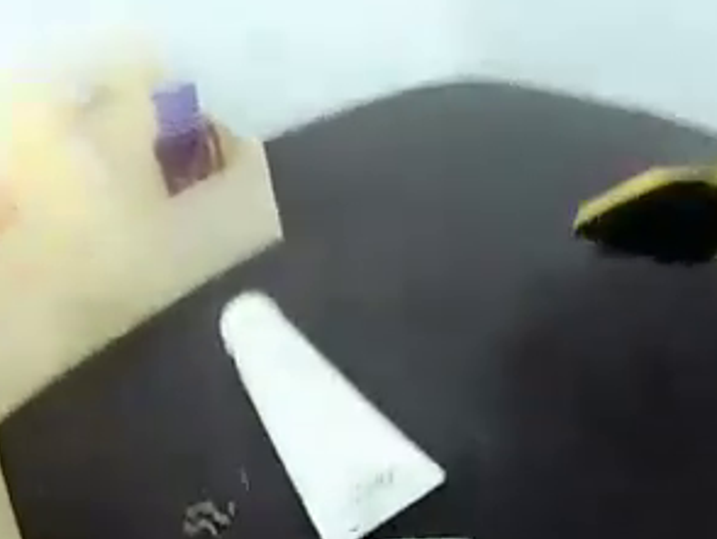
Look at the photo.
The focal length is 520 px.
**Question:** Give me the direct distance from the wooden organizer @ [25, 242] to pixel [606, 86]. Give it in centimetres.
**Answer:** 55.1 cm.

**Question:** Please report the distance between the lens and the wooden organizer @ [25, 242]. Give it in centimetres.
**Answer:** 28.2 cm.

**Question:** please estimate depth for pixel [103, 447]
Give it in centimetres.
**Answer:** 20.3 cm.

